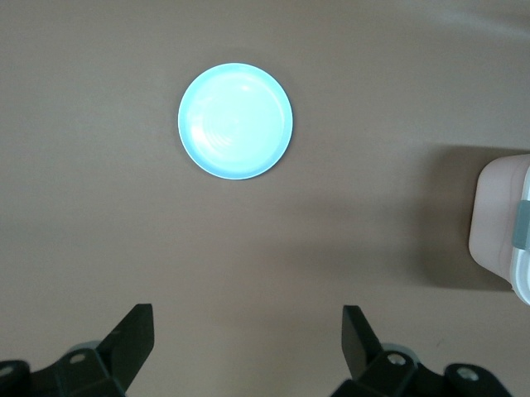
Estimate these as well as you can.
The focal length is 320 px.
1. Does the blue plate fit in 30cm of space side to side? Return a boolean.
True
